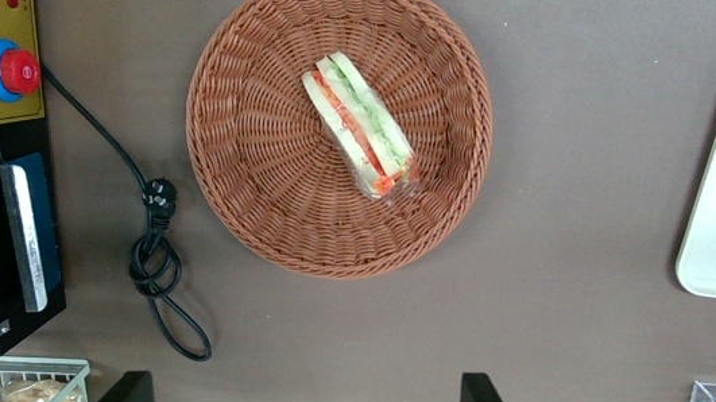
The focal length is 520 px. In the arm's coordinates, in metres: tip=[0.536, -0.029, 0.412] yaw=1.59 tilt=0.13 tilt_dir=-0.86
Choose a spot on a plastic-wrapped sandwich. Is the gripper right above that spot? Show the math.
Plastic-wrapped sandwich: pixel (375, 146)
Where the gripper would land: (367, 192)
Offset right in the image ~ 0.007 m
Offset up in the image ~ 0.038 m
Image right, in the arm's axes = (cos(yaw), sin(yaw)) = (cos(1.59), sin(1.59)) = (-0.019, 1.000)
Image up, in the arm's axes = (-sin(yaw), cos(yaw)) = (-1.000, -0.019)
Move = offset right * image right + offset up * image up = 0.007 * (-0.019, 1.000) + 0.038 * (-1.000, -0.019) = (-0.038, 0.006) m
New position = tip + move = (0.536, -0.029) + (-0.038, 0.006) = (0.498, -0.023) m
Length of the move = sqrt((-0.038)**2 + 0.006**2) = 0.038 m
Lined up (within 0.02 m)? 0.038 >= 0.02, so no
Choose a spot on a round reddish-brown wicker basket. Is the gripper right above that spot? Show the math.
Round reddish-brown wicker basket: pixel (273, 176)
Where the gripper would land: (367, 192)
Offset right in the image ~ -0.107 m
Offset up in the image ~ -0.007 m, after correcting for the viewing angle (in raw pixels, the point is above the landing spot)
Image right, in the arm's axes = (cos(yaw), sin(yaw)) = (cos(1.59), sin(1.59)) = (-0.019, 1.000)
Image up, in the arm's axes = (-sin(yaw), cos(yaw)) = (-1.000, -0.019)
Move = offset right * image right + offset up * image up = -0.107 * (-0.019, 1.000) + (-0.007) * (-1.000, -0.019) = (0.009, -0.107) m
New position = tip + move = (0.536, -0.029) + (0.009, -0.107) = (0.545, -0.136) m
Length of the move = sqrt(0.009**2 + (-0.107)**2) = 0.107 m
Lined up (within 0.02 m)? 0.107 >= 0.02, so no
